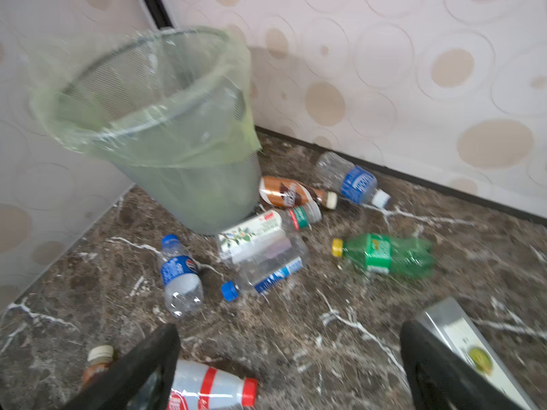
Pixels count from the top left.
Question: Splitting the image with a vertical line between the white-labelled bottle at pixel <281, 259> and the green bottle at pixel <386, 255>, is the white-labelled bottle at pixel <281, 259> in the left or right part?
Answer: Left.

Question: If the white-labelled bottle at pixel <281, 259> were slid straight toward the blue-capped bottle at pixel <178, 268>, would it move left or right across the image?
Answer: Left.

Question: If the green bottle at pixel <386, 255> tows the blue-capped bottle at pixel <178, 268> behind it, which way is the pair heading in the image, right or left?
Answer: Right.

